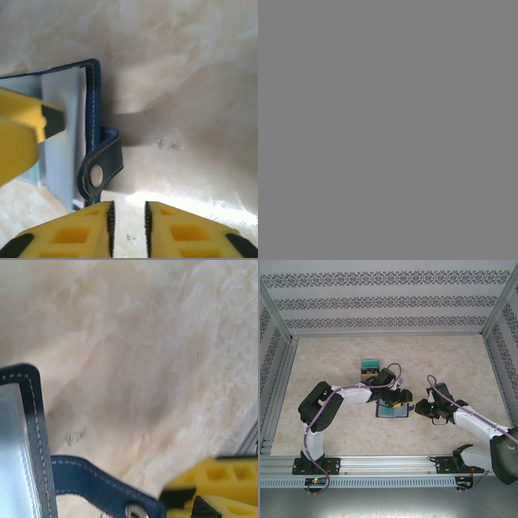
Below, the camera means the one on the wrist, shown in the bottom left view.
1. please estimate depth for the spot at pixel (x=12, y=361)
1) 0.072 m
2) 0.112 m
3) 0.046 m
2) 0.112 m
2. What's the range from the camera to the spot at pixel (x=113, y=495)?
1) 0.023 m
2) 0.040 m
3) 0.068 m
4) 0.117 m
4) 0.117 m
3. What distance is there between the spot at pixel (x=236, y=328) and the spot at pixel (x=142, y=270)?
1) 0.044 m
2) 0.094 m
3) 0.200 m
3) 0.200 m
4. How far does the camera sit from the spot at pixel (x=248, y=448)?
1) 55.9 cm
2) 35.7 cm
1) 55.9 cm
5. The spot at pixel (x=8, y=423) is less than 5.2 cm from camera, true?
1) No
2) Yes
1) No
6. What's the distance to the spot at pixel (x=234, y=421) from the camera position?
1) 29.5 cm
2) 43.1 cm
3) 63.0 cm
2) 43.1 cm
